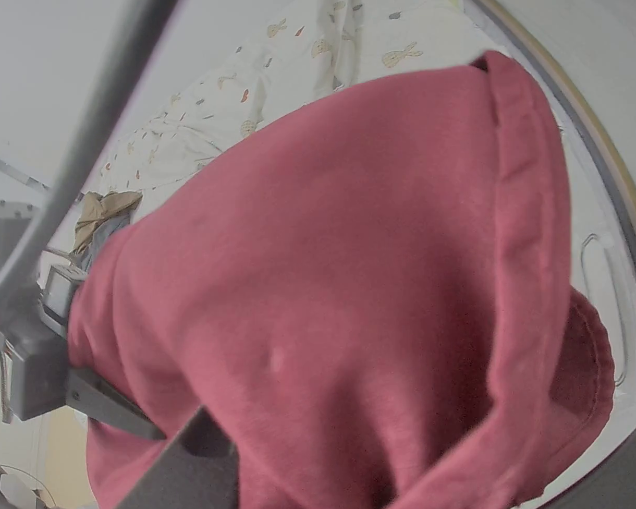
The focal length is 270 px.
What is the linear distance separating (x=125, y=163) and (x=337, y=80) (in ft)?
3.855

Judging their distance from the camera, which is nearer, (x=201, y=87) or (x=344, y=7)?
(x=344, y=7)

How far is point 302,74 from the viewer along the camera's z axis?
47.4 cm

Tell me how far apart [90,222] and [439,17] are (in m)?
1.289

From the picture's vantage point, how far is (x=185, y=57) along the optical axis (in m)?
0.858

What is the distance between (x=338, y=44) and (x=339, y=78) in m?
0.113

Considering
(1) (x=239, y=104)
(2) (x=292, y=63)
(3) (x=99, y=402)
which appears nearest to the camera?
(3) (x=99, y=402)

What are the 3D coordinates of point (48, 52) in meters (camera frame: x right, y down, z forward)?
(-1.261, -0.929, 0.659)

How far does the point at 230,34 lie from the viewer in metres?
0.789

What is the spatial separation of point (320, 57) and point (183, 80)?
2.873ft

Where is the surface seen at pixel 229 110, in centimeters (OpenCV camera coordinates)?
(-23.3, -38.5, 63.5)

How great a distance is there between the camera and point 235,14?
71.6 cm

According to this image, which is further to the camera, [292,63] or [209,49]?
[209,49]

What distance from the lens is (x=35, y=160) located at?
4.646ft

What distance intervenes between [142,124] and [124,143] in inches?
5.93

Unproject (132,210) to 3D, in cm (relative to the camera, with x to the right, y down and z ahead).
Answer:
(-74.7, -16.0, 92.4)

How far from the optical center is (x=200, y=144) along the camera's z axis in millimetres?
635

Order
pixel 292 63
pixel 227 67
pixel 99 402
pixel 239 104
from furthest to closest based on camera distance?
1. pixel 227 67
2. pixel 239 104
3. pixel 292 63
4. pixel 99 402

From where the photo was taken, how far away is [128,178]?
1.075m

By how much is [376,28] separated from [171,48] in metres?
0.857

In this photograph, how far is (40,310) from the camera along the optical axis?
0.465ft

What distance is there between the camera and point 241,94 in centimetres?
64.2

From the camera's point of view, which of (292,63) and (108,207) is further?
(108,207)
